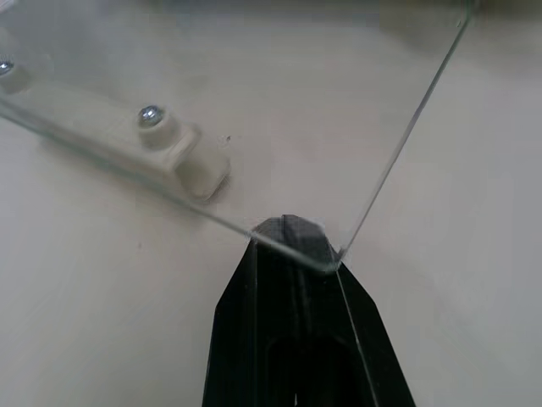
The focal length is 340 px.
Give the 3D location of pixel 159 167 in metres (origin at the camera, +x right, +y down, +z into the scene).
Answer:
(-0.031, -0.010, 0.098)

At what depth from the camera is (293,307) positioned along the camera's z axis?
6.3 cm

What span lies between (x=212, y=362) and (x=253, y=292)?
0.047ft

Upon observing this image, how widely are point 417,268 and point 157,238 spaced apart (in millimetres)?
81

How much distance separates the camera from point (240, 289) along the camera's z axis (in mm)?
68

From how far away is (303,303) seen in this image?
6.3 cm

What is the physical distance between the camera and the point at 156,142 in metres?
0.099

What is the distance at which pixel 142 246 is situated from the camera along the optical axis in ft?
0.374

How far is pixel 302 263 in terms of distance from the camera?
0.071 metres

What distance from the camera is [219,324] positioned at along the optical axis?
6.3 centimetres

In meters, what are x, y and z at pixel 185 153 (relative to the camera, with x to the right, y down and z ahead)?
(-0.024, -0.015, 0.101)

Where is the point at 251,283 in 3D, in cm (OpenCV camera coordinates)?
(-0.3, 1.7, 6.7)

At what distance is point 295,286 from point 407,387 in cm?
2.5

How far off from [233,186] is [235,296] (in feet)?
0.179

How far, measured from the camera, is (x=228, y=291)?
69mm

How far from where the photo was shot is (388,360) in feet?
0.188
